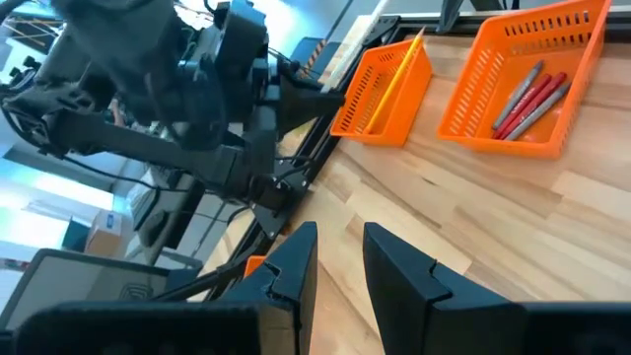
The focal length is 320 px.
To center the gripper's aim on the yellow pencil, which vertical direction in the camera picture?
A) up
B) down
A
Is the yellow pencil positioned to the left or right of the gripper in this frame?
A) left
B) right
B
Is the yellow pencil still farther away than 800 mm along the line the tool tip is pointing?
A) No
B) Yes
A
